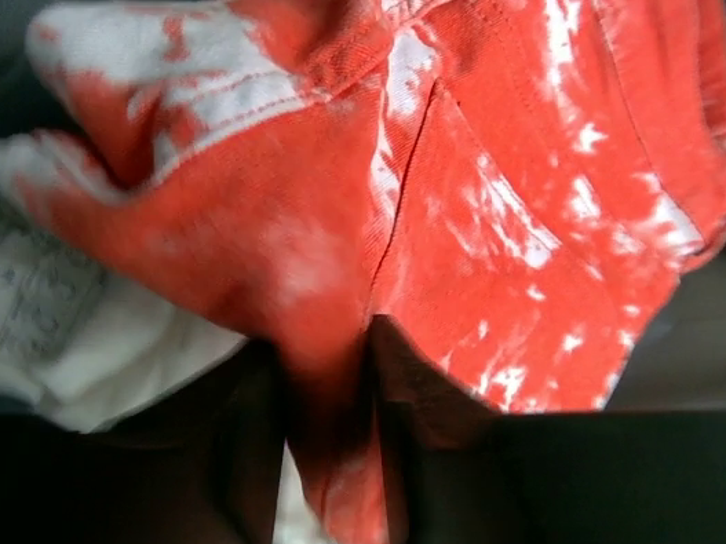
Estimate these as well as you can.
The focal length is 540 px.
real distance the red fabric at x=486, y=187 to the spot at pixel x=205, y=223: 97 millimeters.
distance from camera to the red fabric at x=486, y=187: 167 millimeters.
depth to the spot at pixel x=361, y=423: 123 millimeters.
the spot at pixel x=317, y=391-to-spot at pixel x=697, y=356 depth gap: 210 millimeters.
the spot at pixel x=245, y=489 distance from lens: 81 millimeters.
